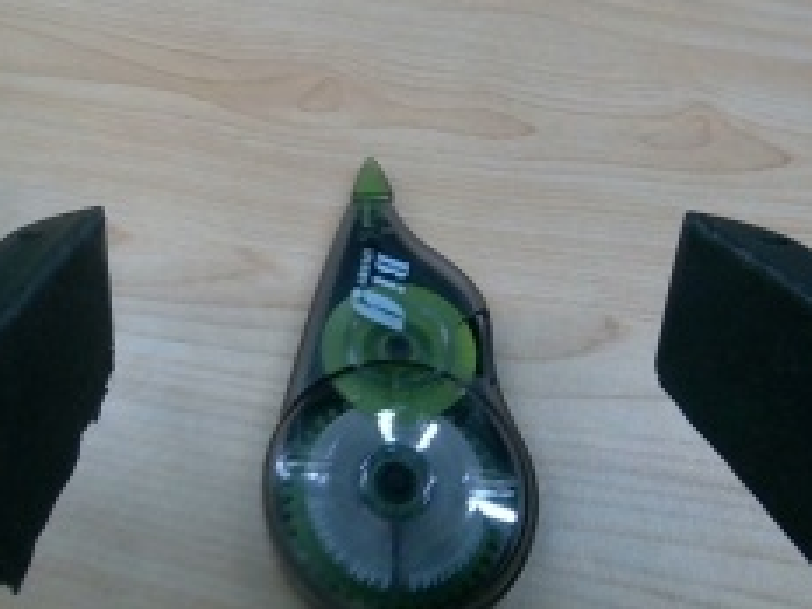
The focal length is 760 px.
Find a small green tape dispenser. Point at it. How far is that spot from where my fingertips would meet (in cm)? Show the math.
Where the fingertips would meet: pixel (370, 267), depth ≈ 11.2 cm
Small green tape dispenser: pixel (400, 484), depth ≈ 13.5 cm
Ahead = object depth - fingertip depth = 13.5 - 11.2 = 2.3 cm
Right of the fingertips ≈ 0.7 cm
Down from the fingertips ≈ 4.0 cm
Total distance = √(ahead² + right² + down²) = √(2.3² + 0.7² + 4.0²) = 4.7 cm
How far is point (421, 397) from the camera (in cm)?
14.5
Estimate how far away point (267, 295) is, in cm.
17.5
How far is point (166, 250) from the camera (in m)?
0.18
